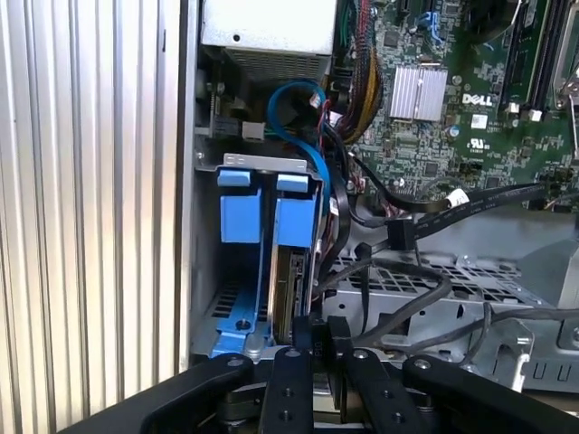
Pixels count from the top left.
Operator: Along the viewing direction, how far away is the surface at (362, 274)? Round it. Tell me briefly.
Robot: 28 cm.
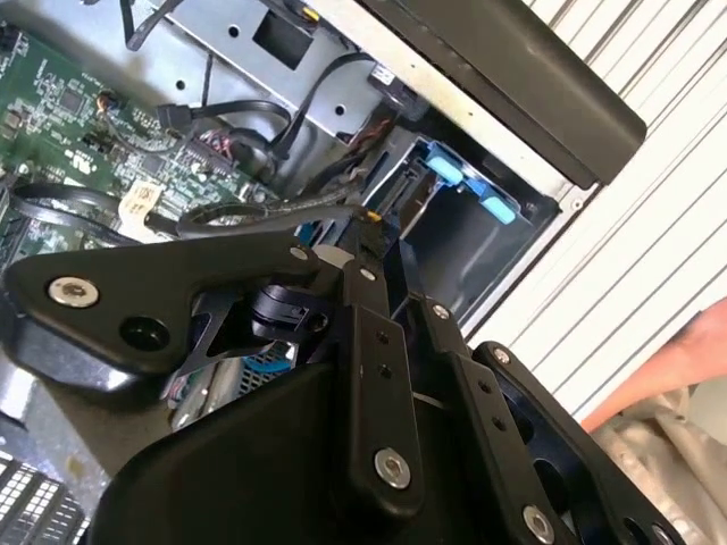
Operator: Along the viewing direction, how far away is the surface at (333, 125)? Round it. Tell me briefly.
Robot: 23 cm.
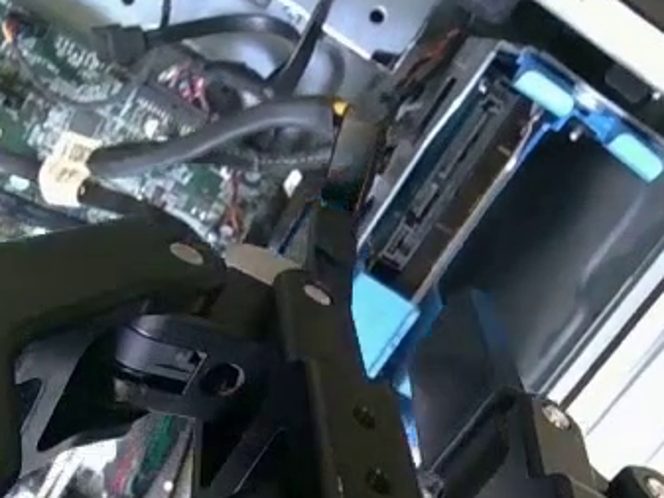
Operator: Along the viewing direction, how far away is the surface at (2, 235)? Round it. Tell me briefly.
Robot: 36 cm.
